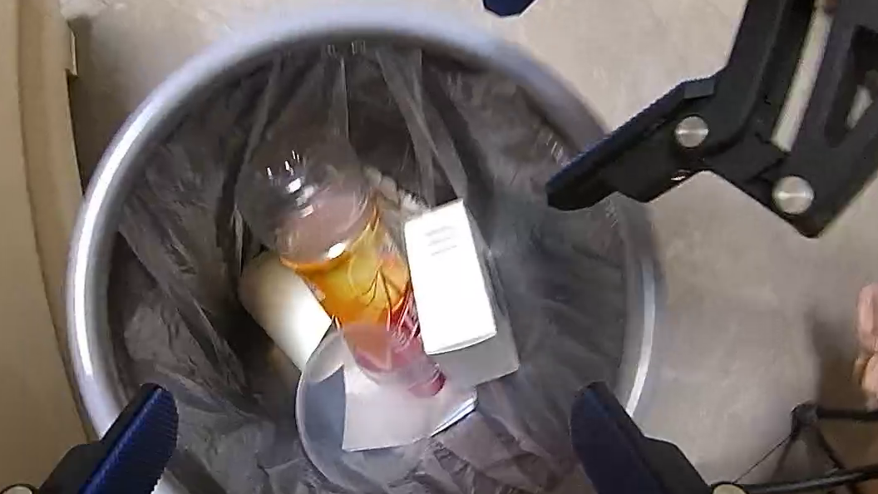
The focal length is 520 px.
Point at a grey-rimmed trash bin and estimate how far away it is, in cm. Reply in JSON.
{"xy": [80, 270], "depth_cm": 17.8}
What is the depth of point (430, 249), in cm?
29.5
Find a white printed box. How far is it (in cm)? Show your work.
Pixel: (451, 288)
Endpoints: (428, 211), (481, 383)
Size in the image = √((481 − 428)² + (383 − 211)²) = 180 px
True size ≈ 10.7 cm
Distance = focal length × true size ÷ size in the image = 520 × 10.7 ÷ 180 = 30.9 cm
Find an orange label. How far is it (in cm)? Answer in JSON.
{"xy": [338, 255], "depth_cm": 26.5}
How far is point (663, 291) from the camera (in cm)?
19.3
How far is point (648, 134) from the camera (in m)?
0.106
